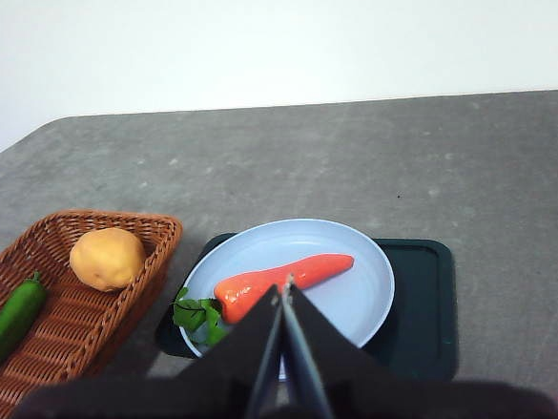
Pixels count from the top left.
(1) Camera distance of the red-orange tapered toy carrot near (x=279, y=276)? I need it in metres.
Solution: 0.396 m
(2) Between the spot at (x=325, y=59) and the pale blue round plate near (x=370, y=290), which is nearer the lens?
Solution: the pale blue round plate near (x=370, y=290)
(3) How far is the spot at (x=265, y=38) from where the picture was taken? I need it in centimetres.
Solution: 73.3 cm
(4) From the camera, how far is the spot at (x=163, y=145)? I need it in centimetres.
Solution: 75.5 cm
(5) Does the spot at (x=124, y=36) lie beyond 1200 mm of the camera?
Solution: no
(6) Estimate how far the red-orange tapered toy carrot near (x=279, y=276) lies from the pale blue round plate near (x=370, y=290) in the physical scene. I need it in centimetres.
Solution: 8.4 cm
